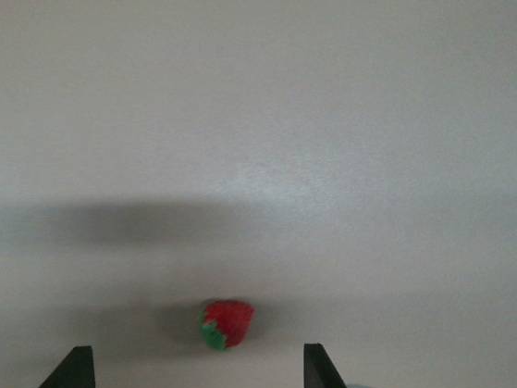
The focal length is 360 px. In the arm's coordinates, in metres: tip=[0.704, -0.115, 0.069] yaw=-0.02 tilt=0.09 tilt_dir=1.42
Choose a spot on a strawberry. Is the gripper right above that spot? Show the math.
Strawberry: pixel (227, 324)
Where the gripper would land: (203, 319)
Offset right in the picture ≈ 0.015 m
Offset up in the picture ≈ -0.004 m
Picture right, in the arm's axes = (cos(yaw), sin(yaw)) = (cos(-0.02), sin(-0.02)) = (1.000, -0.020)
Picture up, in the arm's axes = (-sin(yaw), cos(yaw)) = (0.020, 1.000)
Move = offset right * picture right + offset up * picture up = 0.015 * (1.000, -0.020) + (-0.004) * (0.020, 1.000) = (0.015, -0.004) m
Goal = tip + move = (0.704, -0.115) + (0.015, -0.004) = (0.719, -0.119) m
Length of the move = sqrt(0.015^2 + (-0.004)^2) = 0.016 m
Lined up (within 0.02 m)? 0.016 < 0.02, so yes
